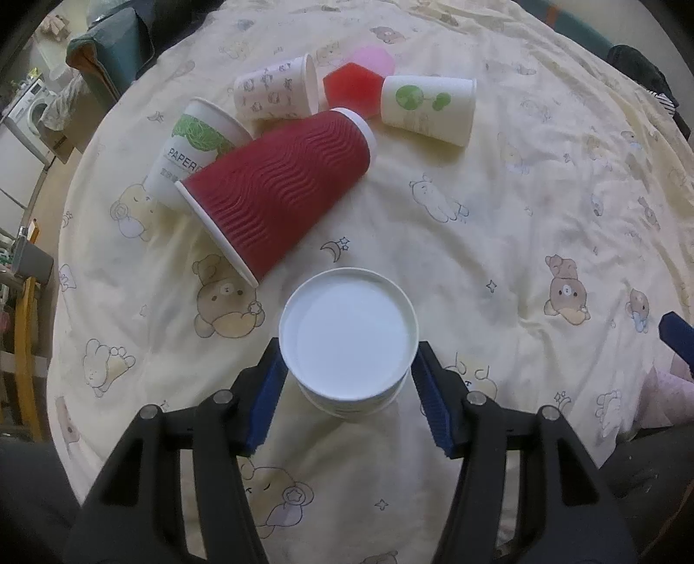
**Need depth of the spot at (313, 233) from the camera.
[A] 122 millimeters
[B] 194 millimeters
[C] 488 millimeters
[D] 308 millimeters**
B

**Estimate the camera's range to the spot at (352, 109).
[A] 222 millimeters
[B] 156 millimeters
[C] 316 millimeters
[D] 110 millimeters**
A

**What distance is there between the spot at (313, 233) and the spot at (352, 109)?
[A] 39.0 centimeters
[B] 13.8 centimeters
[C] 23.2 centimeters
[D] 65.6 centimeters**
B

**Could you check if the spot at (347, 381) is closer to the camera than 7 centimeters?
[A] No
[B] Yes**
A

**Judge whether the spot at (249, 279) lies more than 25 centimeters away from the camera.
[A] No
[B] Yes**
A

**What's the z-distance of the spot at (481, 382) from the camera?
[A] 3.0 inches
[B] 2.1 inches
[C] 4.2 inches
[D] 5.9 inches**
D

